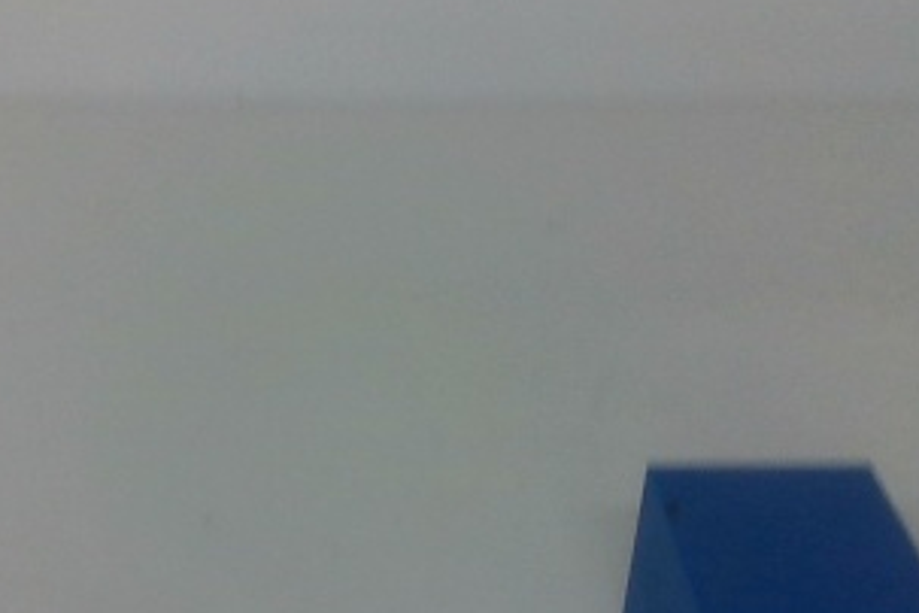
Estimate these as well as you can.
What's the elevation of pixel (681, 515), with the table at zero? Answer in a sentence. Measured up from the table, pixel (681, 515) is at 5.0 centimeters.
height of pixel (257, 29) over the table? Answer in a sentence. Measured up from the table, pixel (257, 29) is at 3.5 centimeters.
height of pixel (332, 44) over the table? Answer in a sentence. Relative to the table, the height of pixel (332, 44) is 2.9 centimeters.
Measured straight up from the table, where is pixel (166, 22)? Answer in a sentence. Measured up from the table, pixel (166, 22) is at 3.9 centimeters.
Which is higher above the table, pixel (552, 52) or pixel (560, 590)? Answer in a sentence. Of pixel (552, 52) and pixel (560, 590), pixel (552, 52) is higher.
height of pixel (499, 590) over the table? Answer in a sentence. Relative to the table, the height of pixel (499, 590) is 0.0 centimeters.
